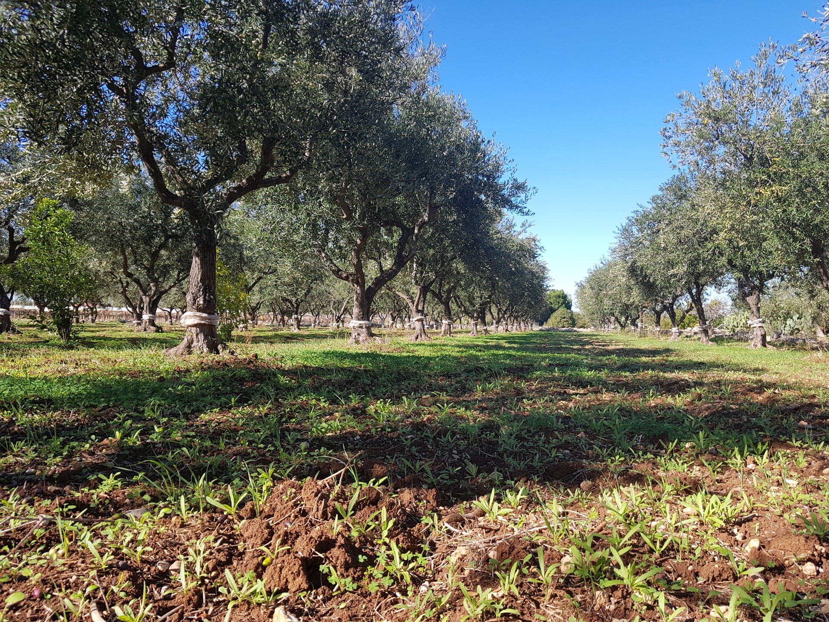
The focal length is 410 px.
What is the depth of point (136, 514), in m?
3.039
